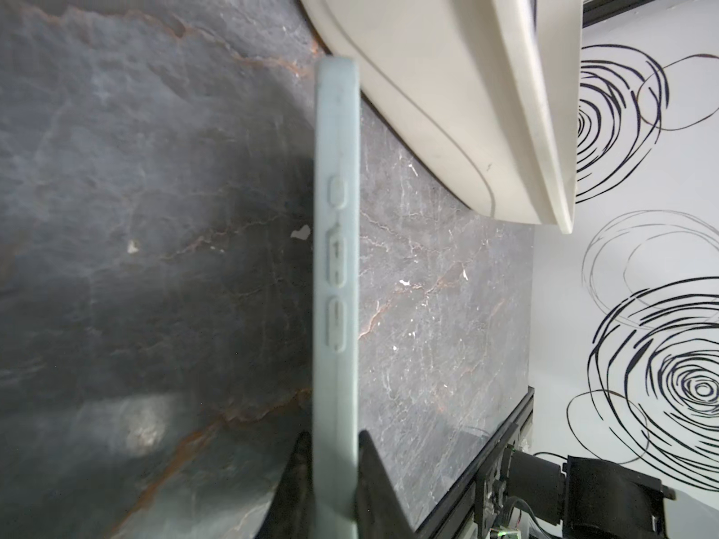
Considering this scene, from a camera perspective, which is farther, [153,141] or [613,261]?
[613,261]

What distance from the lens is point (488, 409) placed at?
0.388m

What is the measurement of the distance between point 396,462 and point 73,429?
0.185 meters

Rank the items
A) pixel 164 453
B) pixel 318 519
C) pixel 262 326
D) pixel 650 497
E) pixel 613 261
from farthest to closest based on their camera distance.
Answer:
pixel 613 261
pixel 650 497
pixel 262 326
pixel 164 453
pixel 318 519

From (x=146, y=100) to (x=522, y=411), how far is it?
0.671 m

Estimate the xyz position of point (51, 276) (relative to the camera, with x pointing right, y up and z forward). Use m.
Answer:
(-0.073, -0.002, 0.065)

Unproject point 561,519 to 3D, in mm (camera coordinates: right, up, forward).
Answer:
(225, -263, 357)

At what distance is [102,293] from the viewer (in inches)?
2.86

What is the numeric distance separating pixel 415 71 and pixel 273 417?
0.473 ft

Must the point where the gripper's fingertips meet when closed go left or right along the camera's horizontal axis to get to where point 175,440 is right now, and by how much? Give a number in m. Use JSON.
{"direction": "left", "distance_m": 0.048}

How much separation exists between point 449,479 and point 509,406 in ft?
0.837

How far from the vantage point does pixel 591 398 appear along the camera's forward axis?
2.045 ft

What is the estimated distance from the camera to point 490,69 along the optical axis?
4.51 inches

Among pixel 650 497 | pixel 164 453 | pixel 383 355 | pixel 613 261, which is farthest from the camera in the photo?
pixel 613 261

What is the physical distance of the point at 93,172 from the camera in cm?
7.1

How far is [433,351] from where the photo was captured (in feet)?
0.820

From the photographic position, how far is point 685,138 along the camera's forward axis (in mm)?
590

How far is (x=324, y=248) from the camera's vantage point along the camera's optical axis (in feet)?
0.222

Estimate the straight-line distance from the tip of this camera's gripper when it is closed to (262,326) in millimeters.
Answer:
46

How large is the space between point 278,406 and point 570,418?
28.44 inches

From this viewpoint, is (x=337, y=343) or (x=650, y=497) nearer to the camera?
(x=337, y=343)

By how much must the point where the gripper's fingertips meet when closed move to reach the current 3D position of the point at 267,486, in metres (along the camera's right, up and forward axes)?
(-0.028, -0.029, 0.022)

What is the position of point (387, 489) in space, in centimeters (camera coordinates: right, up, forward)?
(0.6, -4.6, 6.7)

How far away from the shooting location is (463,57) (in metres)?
0.113

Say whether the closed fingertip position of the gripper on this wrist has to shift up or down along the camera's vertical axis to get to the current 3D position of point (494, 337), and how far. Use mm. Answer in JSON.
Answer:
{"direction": "down", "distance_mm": 31}

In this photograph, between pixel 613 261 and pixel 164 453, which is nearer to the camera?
pixel 164 453

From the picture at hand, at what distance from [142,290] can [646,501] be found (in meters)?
0.478
